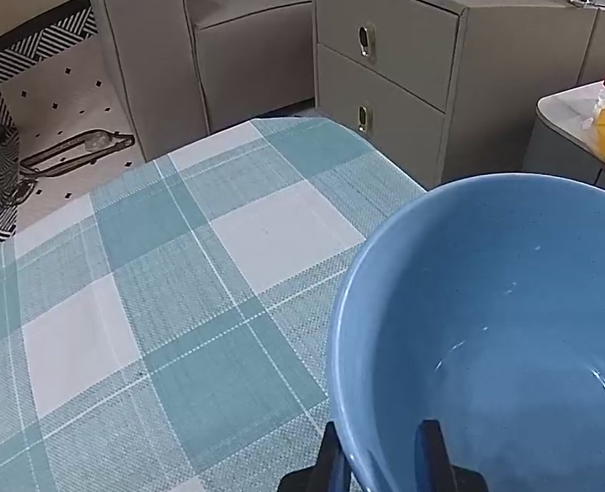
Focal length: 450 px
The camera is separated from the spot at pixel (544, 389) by 0.173 metres.
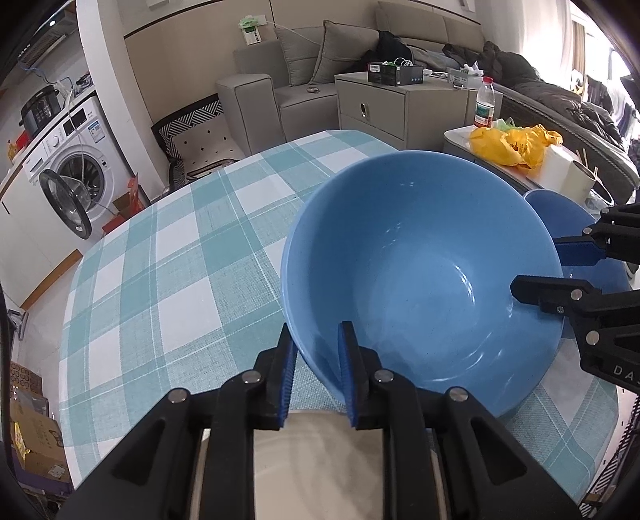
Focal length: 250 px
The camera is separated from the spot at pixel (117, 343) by 0.220 metres.
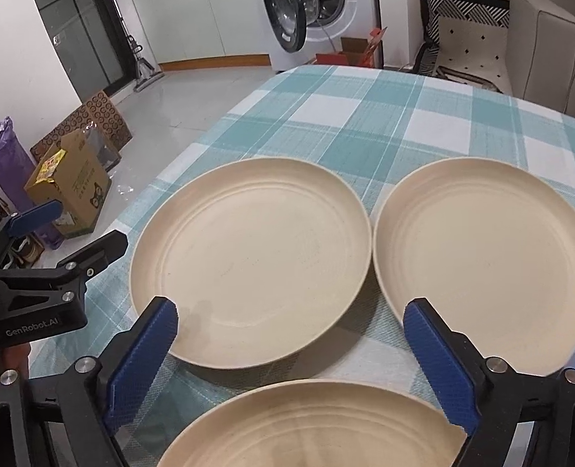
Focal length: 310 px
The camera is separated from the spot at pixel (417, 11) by 1.186 metres.
